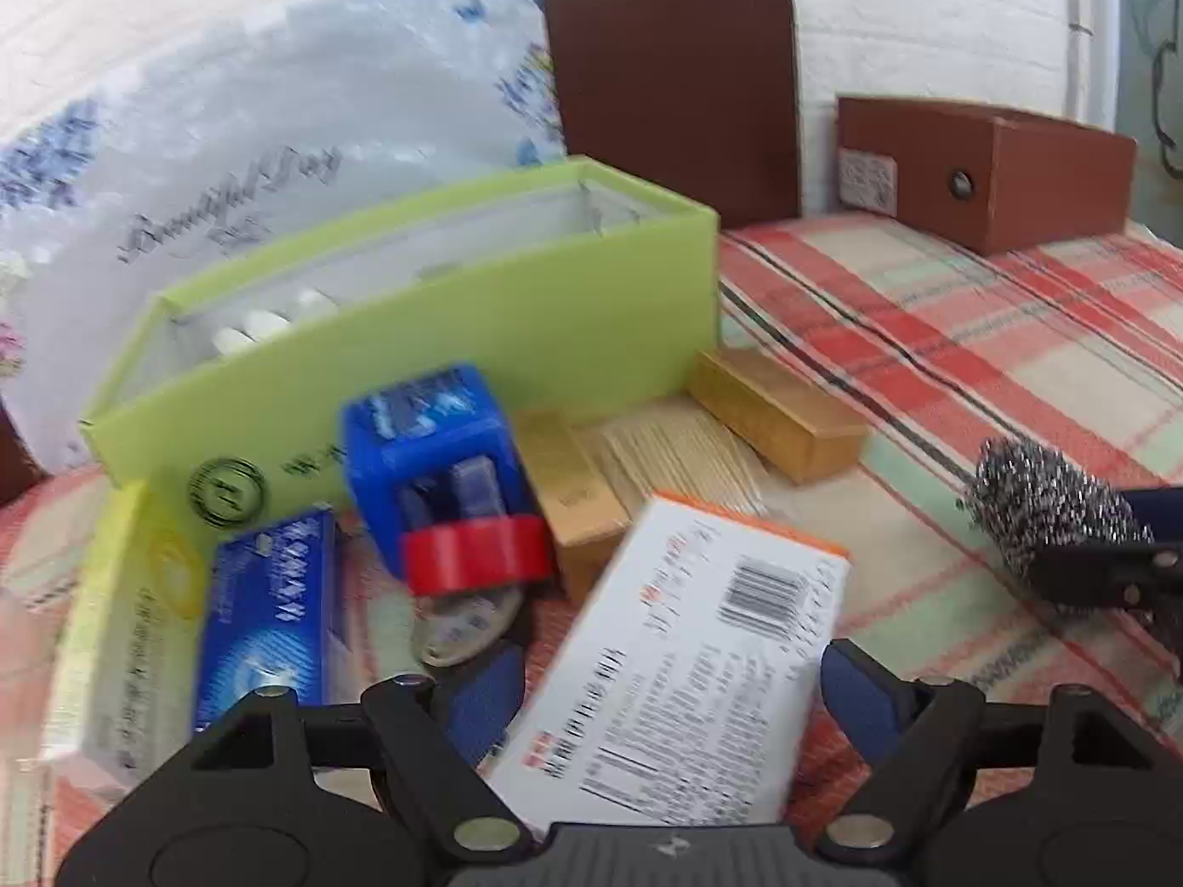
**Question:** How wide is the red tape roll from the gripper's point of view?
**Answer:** 2 centimetres

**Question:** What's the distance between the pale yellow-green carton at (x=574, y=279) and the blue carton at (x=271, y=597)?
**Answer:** 17 centimetres

